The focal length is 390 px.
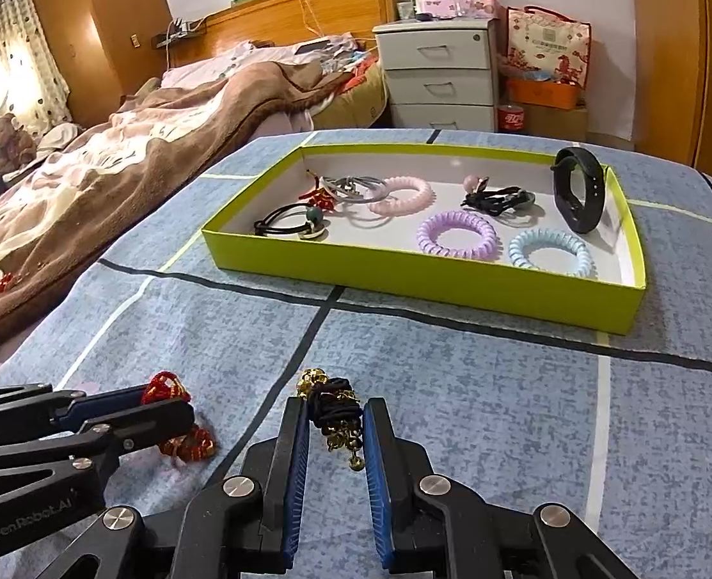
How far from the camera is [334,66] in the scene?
1.345 m

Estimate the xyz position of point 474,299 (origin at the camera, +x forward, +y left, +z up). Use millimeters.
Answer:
(202, -63, -5)

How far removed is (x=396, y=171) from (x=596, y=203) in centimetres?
17.4

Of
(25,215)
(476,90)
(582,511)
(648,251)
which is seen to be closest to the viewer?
(582,511)

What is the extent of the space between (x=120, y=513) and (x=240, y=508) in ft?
0.085

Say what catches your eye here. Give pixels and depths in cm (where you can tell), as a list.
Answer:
- brown blanket (92, 203): 62.5 cm
- black wristband (581, 196)

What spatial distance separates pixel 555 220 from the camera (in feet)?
0.846

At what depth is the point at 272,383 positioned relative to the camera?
193mm

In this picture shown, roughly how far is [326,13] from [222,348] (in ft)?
6.041

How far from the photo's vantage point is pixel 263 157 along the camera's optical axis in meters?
0.445

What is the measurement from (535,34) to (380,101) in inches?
27.61

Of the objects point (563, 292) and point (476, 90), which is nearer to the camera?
point (563, 292)

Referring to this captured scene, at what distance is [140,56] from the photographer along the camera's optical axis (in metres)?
1.785

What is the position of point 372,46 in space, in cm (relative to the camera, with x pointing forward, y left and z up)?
(147.4, -8.6, 105.4)

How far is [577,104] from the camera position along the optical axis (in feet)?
4.219

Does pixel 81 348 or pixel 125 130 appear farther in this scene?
pixel 125 130

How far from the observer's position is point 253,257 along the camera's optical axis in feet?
0.828

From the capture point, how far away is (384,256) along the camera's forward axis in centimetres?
20.8
